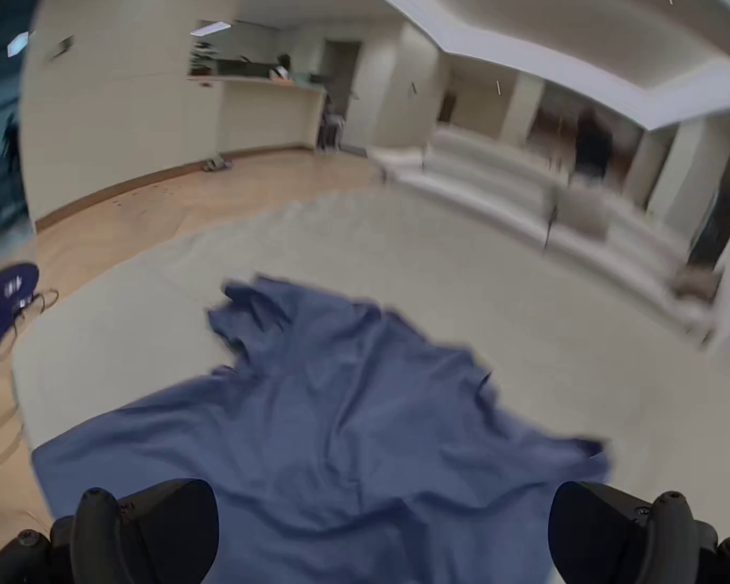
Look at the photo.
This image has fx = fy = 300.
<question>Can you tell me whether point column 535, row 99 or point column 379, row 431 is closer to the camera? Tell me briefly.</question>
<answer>point column 379, row 431</answer>
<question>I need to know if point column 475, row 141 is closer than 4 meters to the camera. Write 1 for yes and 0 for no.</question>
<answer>1</answer>
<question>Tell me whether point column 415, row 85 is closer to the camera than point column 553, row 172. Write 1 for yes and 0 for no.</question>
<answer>0</answer>
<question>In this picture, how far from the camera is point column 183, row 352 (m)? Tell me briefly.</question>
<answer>About 0.30 meters.</answer>
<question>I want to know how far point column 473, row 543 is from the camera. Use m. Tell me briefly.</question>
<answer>0.16 meters, roughly.</answer>
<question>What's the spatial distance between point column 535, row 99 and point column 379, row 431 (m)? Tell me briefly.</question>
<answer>Around 6.01 meters, point to point.</answer>
